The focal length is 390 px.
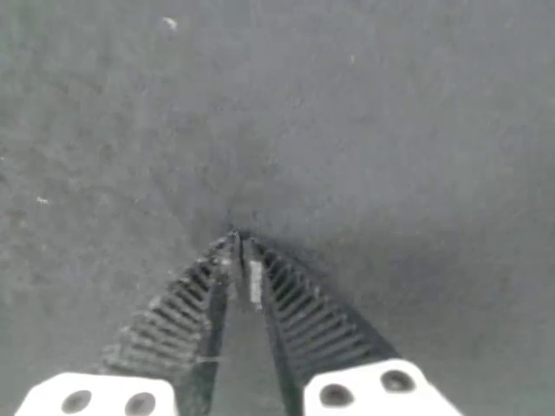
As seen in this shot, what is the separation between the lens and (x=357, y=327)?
0.294 feet

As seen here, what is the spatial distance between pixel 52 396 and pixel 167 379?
0.020m

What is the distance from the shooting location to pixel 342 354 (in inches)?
3.30

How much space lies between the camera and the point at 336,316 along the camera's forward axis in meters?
0.092

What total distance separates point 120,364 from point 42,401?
0.049 ft

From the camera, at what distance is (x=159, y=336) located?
0.088 m

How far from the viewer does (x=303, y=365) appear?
0.267 feet

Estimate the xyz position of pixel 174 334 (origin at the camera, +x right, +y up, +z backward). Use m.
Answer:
(-0.022, -0.030, -0.088)

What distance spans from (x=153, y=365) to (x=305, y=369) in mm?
31

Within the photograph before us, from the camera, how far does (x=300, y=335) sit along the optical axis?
8.8 centimetres

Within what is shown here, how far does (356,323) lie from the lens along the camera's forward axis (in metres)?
0.091

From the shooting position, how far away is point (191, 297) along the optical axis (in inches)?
3.81

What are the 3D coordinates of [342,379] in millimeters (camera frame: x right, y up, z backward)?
(13, -34, -75)

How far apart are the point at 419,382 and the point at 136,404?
0.173 ft

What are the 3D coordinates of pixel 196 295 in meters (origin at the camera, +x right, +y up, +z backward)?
(-0.019, -0.024, -0.098)

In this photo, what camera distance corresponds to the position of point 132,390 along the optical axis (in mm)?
73
